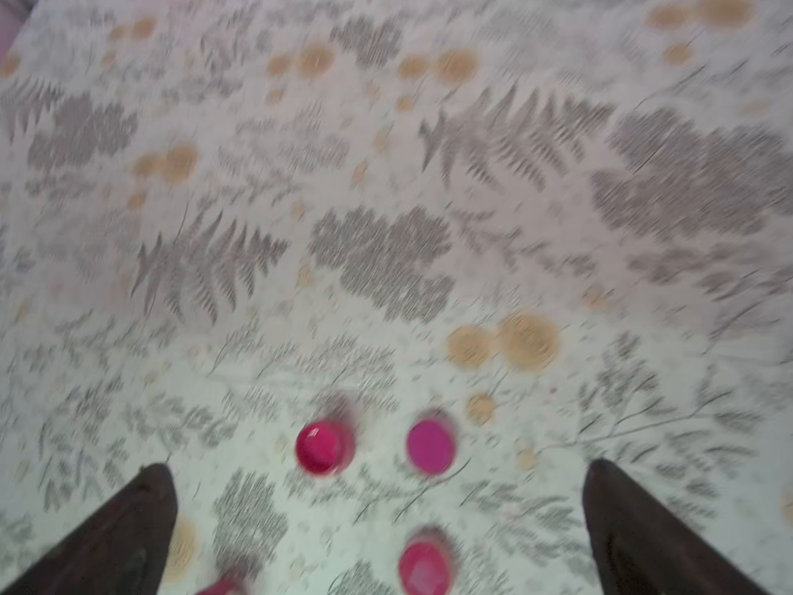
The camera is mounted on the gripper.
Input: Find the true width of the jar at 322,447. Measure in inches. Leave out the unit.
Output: 1.6
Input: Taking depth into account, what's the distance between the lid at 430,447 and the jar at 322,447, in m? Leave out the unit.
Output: 0.074
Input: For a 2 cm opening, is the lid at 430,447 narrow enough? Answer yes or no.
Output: no
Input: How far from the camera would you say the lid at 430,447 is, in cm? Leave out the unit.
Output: 27.5
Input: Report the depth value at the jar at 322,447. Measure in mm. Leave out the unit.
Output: 285
